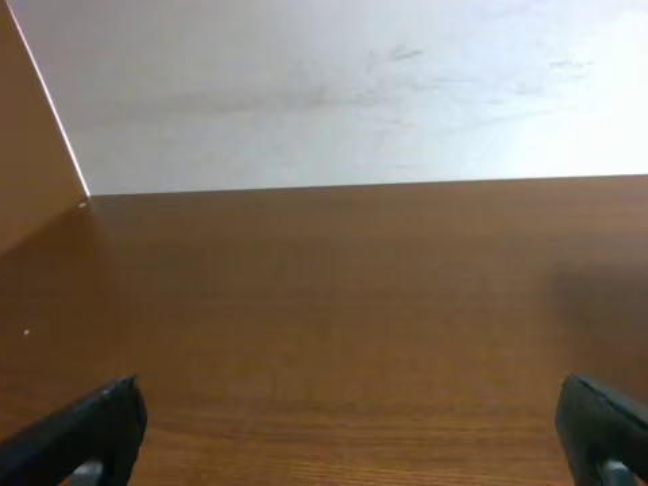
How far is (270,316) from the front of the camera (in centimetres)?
39.7

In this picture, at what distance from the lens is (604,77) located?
1.636 ft

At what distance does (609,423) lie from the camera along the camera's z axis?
0.241ft

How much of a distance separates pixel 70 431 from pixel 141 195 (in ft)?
2.272

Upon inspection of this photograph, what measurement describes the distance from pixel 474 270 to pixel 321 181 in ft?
0.972

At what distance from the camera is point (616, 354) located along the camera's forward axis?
0.300m

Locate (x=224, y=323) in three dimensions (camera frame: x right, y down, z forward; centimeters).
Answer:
(-8.8, 7.2, 39.9)

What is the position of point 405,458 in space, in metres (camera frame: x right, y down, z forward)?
(0.049, 0.129, 0.259)

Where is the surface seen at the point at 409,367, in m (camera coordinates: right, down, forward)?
(0.063, 0.092, 0.320)

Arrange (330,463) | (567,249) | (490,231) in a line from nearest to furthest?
1. (330,463)
2. (567,249)
3. (490,231)

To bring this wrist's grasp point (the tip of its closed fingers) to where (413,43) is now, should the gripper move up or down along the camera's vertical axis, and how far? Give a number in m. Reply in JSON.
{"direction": "up", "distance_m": 0.276}

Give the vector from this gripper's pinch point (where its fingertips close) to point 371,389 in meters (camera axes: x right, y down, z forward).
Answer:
(0.028, 0.070, 0.214)

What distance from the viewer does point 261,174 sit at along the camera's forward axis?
25.87 inches

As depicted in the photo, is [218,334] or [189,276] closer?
[218,334]

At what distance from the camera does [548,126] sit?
0.540 meters

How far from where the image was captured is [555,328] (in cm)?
33.1

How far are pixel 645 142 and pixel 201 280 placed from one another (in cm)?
56.4

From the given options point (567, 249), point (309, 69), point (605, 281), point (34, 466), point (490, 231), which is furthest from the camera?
point (309, 69)

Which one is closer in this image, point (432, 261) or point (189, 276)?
point (432, 261)

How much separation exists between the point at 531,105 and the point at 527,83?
0.096 feet

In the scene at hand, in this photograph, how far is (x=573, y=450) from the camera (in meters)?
0.086

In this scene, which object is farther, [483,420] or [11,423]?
[11,423]

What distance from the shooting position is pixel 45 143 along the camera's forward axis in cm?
66.0

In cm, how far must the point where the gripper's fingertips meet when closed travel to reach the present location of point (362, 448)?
19.8

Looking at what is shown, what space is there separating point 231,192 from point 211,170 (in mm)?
43

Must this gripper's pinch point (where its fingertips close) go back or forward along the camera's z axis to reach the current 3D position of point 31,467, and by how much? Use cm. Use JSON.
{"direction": "back", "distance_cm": 2.9}

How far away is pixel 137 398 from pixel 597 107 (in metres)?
0.599
